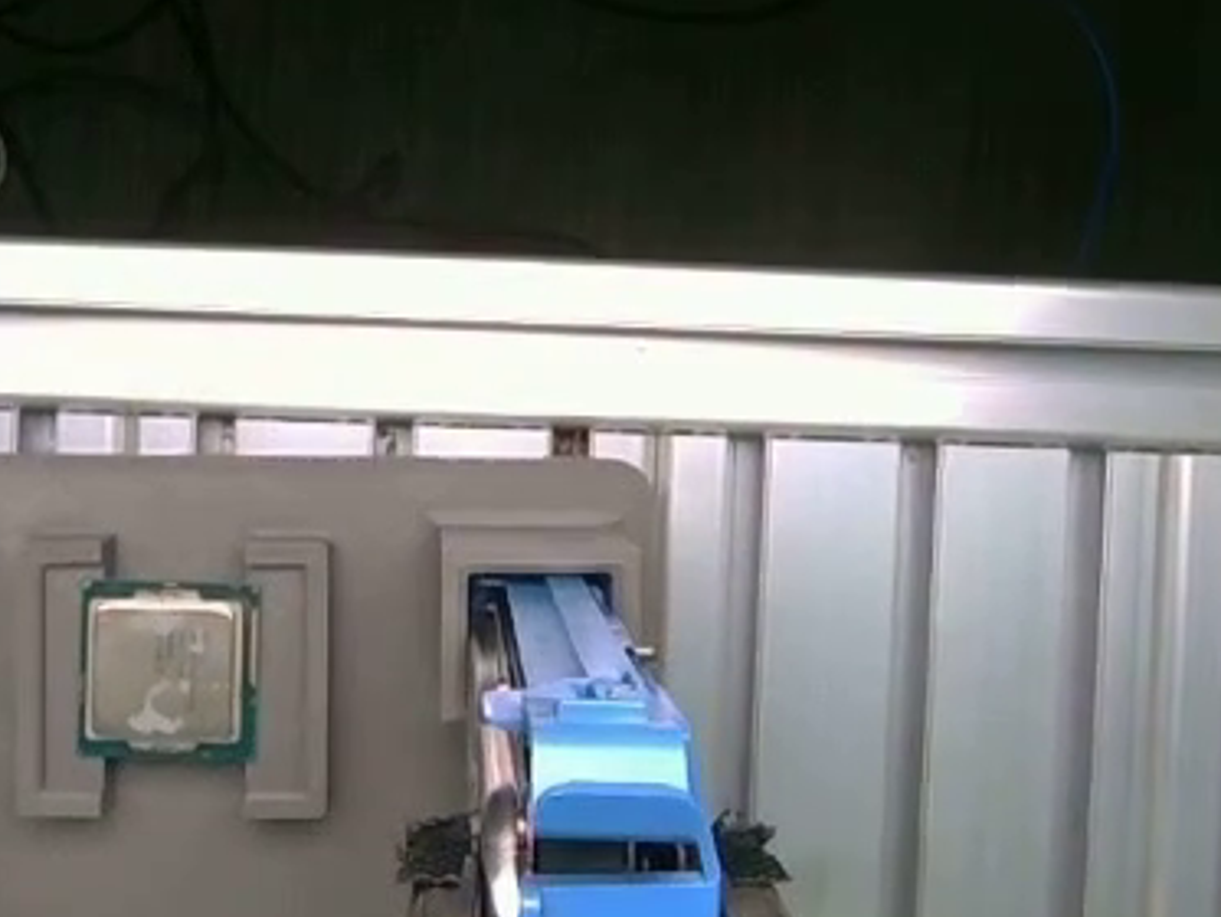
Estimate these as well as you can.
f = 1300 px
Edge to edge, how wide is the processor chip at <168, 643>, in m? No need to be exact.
To grasp the processor chip at <168, 643>, the gripper must open about 0.03 metres.
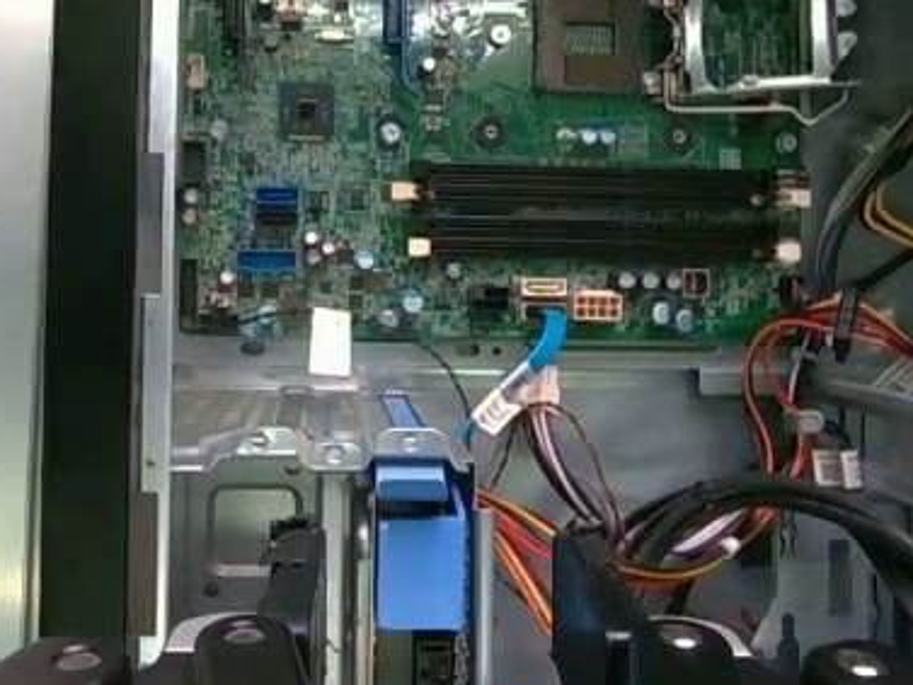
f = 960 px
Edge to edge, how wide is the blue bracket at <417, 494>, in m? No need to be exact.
To grasp the blue bracket at <417, 494>, the gripper must open about 0.02 metres.
